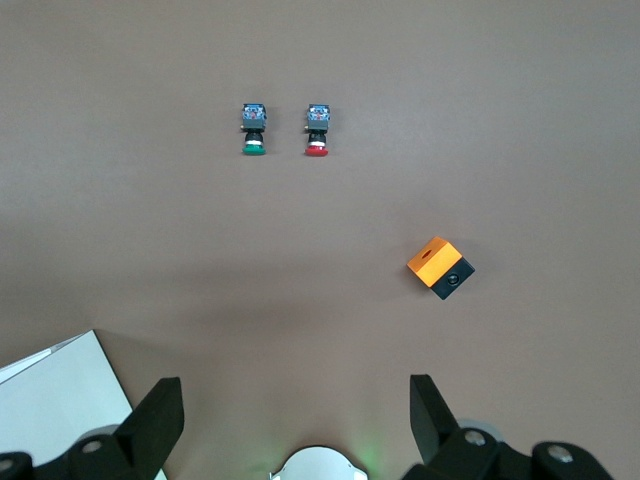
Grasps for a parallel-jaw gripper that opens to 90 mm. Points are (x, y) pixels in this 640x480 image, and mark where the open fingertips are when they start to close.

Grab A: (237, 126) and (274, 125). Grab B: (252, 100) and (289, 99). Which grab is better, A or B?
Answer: A

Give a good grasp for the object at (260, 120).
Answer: [[239, 130], [271, 131]]

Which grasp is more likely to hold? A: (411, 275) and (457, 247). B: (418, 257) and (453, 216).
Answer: A

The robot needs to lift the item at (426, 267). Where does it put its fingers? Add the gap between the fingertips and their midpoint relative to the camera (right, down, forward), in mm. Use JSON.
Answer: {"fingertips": [[423, 288], [458, 248]], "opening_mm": 87, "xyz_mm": [196, 45, 640]}

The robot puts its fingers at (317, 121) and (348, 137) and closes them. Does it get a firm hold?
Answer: No

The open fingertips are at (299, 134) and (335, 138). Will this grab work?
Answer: Yes

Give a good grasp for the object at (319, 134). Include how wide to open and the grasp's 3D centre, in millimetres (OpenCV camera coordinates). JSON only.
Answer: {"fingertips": [[302, 131], [333, 131]], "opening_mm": 53, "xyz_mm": [-7, -185, 650]}

